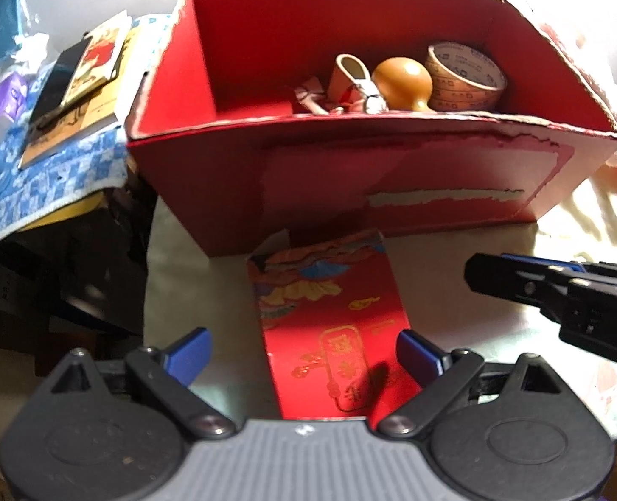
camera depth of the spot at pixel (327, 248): 0.190 meters
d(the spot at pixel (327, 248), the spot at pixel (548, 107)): 0.231 meters
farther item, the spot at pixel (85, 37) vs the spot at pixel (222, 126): the spot at pixel (85, 37)
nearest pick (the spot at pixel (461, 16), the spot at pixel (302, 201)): the spot at pixel (302, 201)
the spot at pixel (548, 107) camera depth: 0.192 meters
